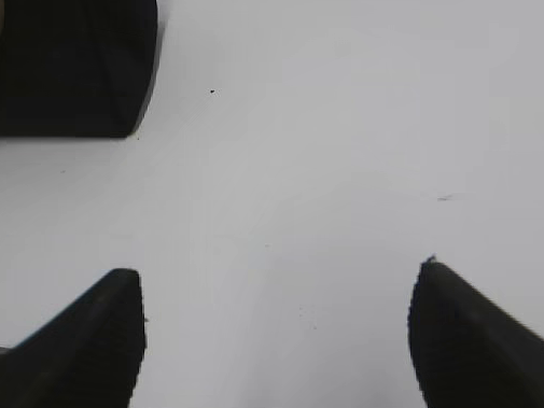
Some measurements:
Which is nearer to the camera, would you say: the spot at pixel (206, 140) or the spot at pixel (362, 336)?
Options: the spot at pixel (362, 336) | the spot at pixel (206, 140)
the spot at pixel (362, 336)
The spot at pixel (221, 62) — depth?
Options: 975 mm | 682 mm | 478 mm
478 mm
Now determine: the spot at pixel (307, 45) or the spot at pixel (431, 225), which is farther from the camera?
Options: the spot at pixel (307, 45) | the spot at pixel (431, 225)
the spot at pixel (307, 45)
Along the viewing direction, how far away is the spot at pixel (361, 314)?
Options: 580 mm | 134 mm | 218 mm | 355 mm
355 mm
